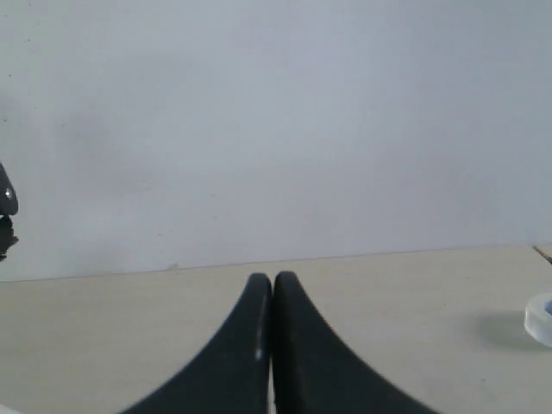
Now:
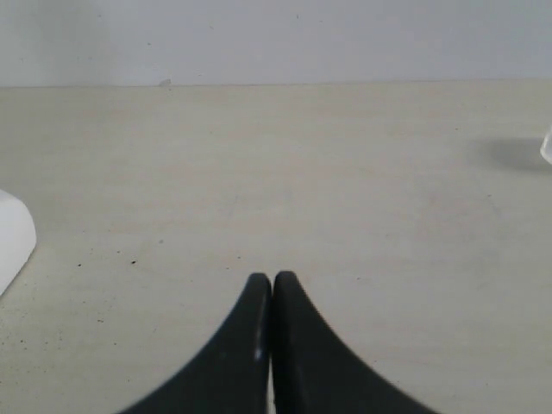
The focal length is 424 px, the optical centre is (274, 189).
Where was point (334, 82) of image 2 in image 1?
[327, 256]
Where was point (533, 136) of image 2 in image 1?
[516, 308]
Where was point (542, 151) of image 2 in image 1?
[526, 325]
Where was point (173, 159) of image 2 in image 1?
[181, 352]
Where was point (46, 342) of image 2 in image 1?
out of view
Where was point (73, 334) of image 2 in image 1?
out of view
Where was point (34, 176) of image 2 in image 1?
[49, 380]
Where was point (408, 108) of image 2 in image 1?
[397, 281]
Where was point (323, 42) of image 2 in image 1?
[314, 224]
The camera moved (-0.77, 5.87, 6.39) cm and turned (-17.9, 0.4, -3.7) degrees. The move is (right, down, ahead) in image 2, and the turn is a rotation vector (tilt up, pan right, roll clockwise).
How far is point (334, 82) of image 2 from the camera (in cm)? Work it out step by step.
Same point in image 1: (327, 256)
Lens distortion: small
Corrected for the turn = (327, 256) rotated by (17.9, -0.4, 3.7) degrees = (324, 126)
Shift in y = 126 - 82 = 44 px
Pixels from centre = 126 - 189 = -63 px
Depth = (focal length * move down - pixels from centre * move ahead) / shift = (424 * 5.87 - (-63) * 6.39) / 44 = (2488.88 - (-402.57)) / 44 = 2891.45 / 44 = 65.7 cm
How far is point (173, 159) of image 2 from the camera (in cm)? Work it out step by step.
Same point in image 1: (181, 352)
Lens distortion: small
Corrected for the turn = (181, 352) rotated by (17.9, -0.4, 3.7) degrees = (178, 206)
Shift in y = 206 - 159 = 47 px
Pixels from centre = 206 - 189 = 17 px
Depth = (focal length * move down - pixels from centre * move ahead) / shift = (424 * 5.87 - 17 * 6.39) / 47 = (2488.88 - 108.63) / 47 = 2380.25 / 47 = 50.6 cm
